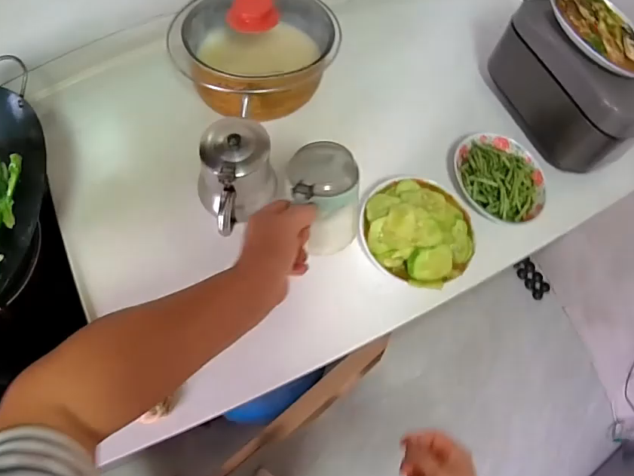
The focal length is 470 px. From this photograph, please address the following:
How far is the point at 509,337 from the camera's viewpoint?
1.512m

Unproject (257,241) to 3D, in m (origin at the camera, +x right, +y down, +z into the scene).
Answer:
(-0.054, 0.003, 0.416)

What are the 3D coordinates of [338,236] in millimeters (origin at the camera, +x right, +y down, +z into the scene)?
(24, -2, 524)

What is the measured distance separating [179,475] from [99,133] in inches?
40.35

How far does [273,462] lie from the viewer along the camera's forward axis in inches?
51.26

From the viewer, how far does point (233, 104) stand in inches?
26.84

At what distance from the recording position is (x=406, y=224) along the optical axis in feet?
2.051

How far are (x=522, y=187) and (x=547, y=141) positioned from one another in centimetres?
14.2

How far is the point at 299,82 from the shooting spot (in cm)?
67.4

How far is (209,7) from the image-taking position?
0.718 metres

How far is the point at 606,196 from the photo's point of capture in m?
0.772

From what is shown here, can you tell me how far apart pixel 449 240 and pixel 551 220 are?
0.761 feet

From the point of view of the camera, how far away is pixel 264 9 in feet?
2.054

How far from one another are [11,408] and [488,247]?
63.3cm

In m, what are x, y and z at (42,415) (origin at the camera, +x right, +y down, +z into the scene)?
(-0.190, 0.119, 0.262)

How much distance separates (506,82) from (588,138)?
194 mm

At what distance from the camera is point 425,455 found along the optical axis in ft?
1.504
